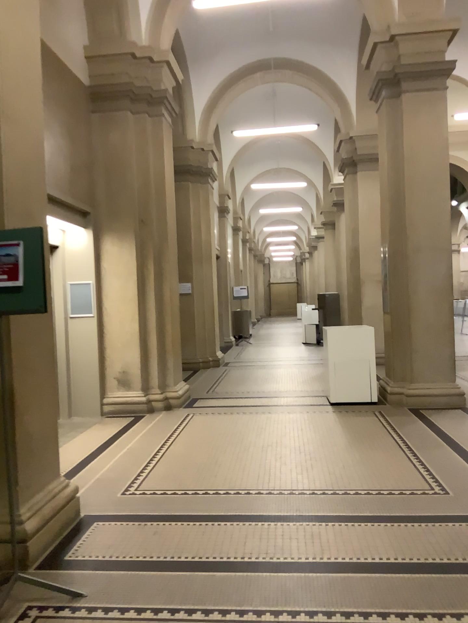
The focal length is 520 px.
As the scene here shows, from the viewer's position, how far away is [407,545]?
9.65ft

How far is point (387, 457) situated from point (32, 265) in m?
3.30

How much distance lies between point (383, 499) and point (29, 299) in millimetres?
2670

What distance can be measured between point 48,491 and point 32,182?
1912mm

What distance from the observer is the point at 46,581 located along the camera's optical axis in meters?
2.60

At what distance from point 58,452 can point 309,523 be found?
1765 mm

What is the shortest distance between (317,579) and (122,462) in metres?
2.41

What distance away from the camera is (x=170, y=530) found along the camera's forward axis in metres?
3.23

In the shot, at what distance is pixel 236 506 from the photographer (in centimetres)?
357

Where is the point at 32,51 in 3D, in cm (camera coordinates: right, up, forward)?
(-120, 153, 307)

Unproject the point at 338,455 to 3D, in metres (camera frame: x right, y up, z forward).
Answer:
(0.90, -1.26, 4.48)

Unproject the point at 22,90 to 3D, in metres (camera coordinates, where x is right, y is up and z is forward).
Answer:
(-1.23, 1.27, 2.98)

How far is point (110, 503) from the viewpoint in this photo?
3.69m

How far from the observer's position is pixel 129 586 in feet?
8.58

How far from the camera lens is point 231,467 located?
4320 mm

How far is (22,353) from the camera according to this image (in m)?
2.98

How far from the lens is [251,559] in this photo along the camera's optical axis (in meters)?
2.84
